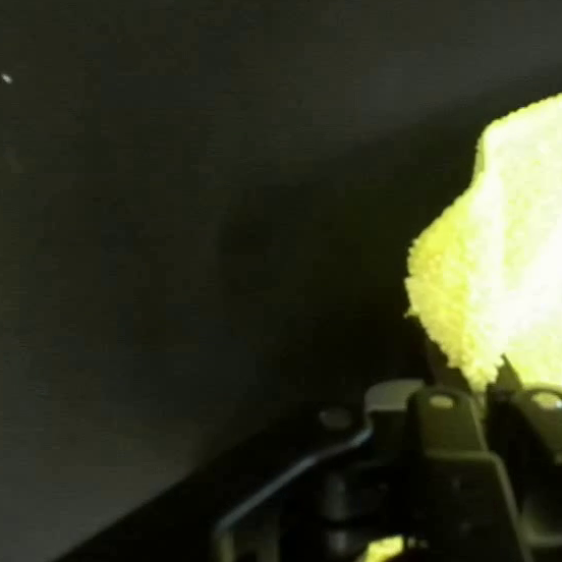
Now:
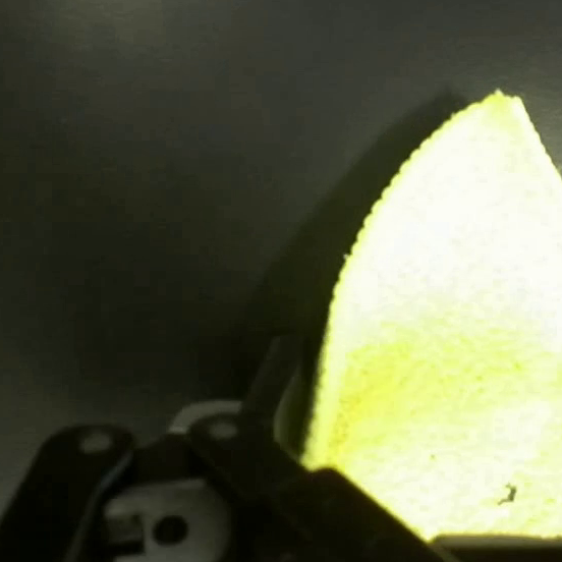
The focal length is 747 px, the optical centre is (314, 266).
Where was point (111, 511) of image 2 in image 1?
on the gripper
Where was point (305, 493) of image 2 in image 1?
on the gripper
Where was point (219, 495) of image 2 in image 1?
on the gripper
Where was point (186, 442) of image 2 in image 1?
on the gripper
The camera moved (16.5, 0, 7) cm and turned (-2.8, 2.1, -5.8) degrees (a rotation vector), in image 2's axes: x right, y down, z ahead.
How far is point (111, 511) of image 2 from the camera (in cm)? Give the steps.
In image 1: it moves with the camera, so can't triangulate
Depth: about 10.3 cm
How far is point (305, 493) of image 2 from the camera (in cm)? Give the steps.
In image 1: it moves with the camera, so can't triangulate
Depth: about 9.8 cm
